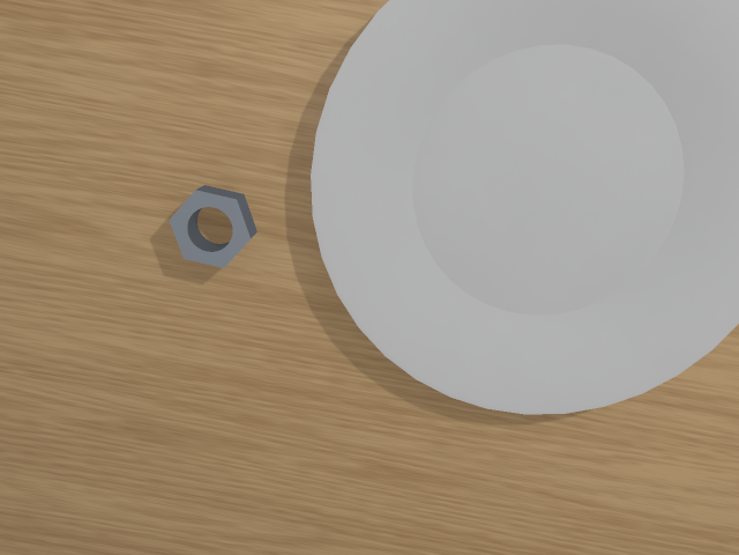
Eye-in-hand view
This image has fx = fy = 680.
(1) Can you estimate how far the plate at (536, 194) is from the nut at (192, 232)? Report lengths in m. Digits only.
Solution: 0.189
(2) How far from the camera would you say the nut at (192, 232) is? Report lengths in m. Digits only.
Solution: 0.370
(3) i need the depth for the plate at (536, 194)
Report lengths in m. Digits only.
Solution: 0.371
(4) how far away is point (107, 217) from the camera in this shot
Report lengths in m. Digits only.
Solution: 0.382
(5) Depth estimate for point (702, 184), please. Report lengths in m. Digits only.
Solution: 0.365
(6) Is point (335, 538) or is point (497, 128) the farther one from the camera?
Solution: point (335, 538)
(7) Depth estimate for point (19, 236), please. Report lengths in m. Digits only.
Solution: 0.385
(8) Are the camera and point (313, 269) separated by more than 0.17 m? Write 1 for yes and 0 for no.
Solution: 1
